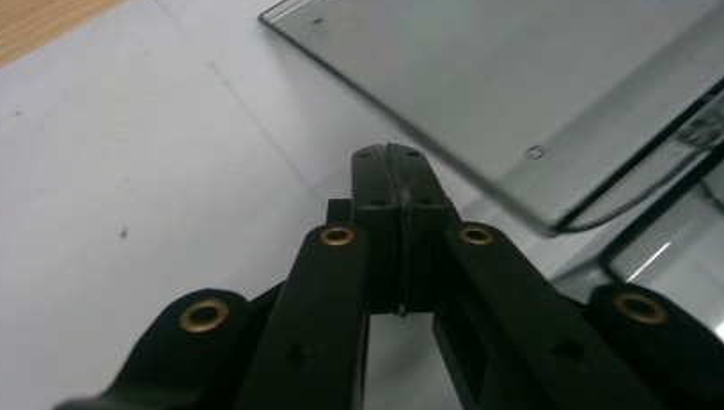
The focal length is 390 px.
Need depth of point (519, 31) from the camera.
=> Looks like 5.1 in.
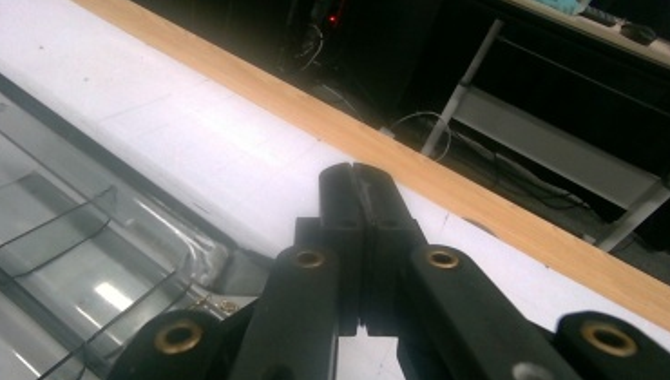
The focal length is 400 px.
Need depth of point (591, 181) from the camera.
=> Looks like 57.3 in.
